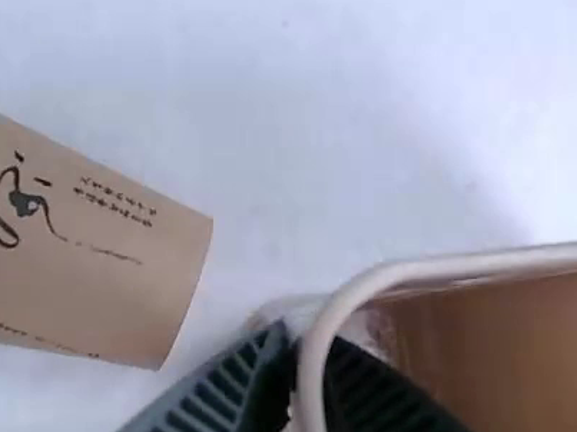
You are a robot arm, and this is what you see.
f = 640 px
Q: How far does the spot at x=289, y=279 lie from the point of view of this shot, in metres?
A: Approximately 0.253 m
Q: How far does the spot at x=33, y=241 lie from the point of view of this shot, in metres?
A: Approximately 0.183 m
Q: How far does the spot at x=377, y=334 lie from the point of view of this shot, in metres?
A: Approximately 0.239 m
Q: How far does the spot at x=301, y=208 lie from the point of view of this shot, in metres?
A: Approximately 0.259 m
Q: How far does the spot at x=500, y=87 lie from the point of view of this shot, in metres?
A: Approximately 0.280 m
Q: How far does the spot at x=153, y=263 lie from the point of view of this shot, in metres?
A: Approximately 0.196 m
